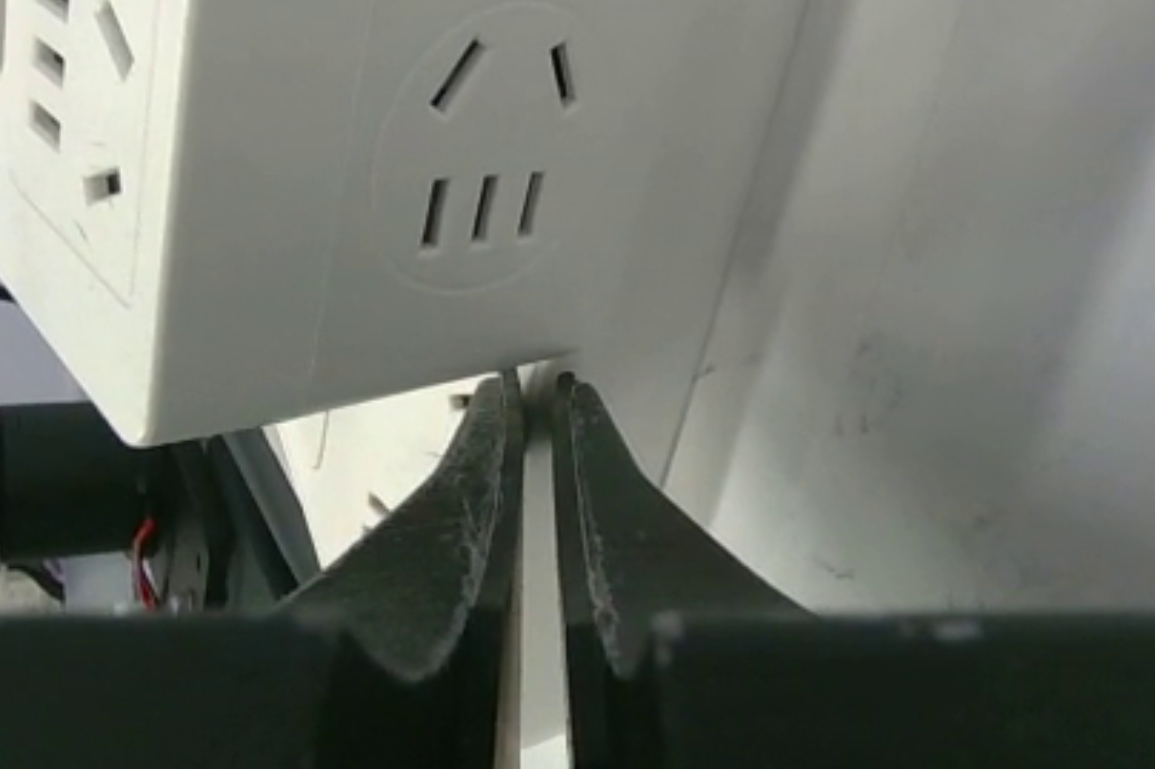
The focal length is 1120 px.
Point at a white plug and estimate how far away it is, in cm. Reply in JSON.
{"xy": [310, 138], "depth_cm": 9.8}
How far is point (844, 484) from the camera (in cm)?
14.0
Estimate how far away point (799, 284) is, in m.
0.148
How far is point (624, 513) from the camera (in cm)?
9.7
